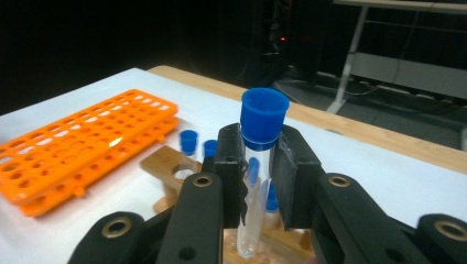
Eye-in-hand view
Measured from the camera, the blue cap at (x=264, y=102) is 7.3 cm away.
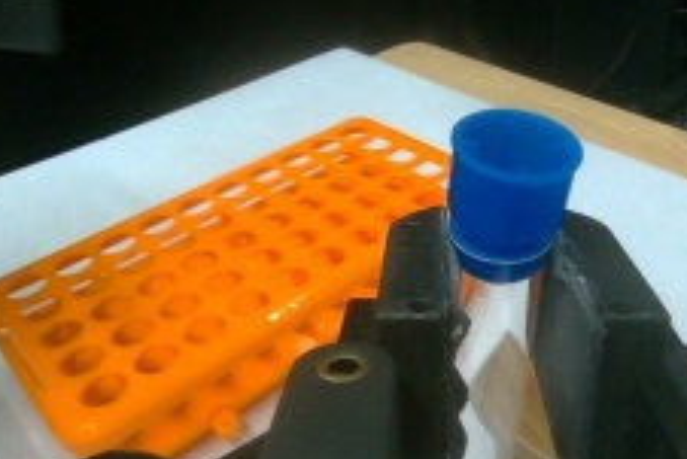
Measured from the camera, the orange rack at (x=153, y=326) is 28.6 cm away.
